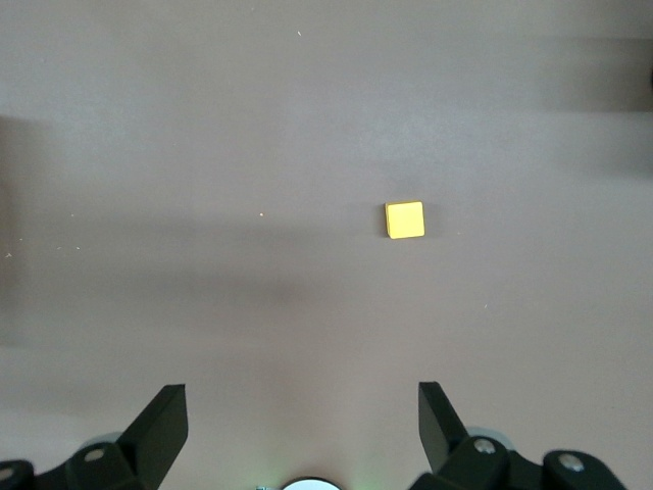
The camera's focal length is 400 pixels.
Operator: In tool terms, how much left/right and up/down until the tool tip points at the yellow block near [404, 216], in centimeters? Round it. Use a full sentence.
Robot: The horizontal and vertical correction to target the yellow block near [404, 216] is 12 centimetres right and 5 centimetres up.
Operator: Suppose you drive the end effector forward by 20 centimetres. Would you still come up short of the yellow block near [404, 216]? Reply YES or NO.
Robot: YES
